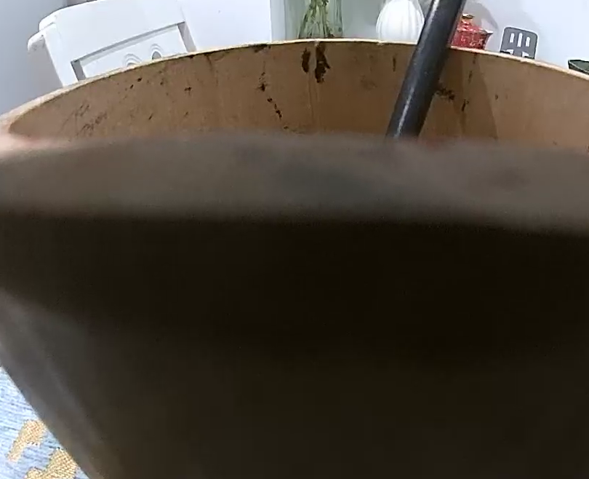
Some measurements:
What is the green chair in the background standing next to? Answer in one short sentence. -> The chair in the background is white, not green, and it stands near a pale wall.
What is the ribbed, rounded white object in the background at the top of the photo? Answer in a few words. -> A white vase or jar
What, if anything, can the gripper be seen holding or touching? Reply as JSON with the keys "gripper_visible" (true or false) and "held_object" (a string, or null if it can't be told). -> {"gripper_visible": false, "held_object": null}
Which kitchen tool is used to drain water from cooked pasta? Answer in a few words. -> A colander
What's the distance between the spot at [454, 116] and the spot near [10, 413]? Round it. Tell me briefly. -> Roughly 0.19 meters.
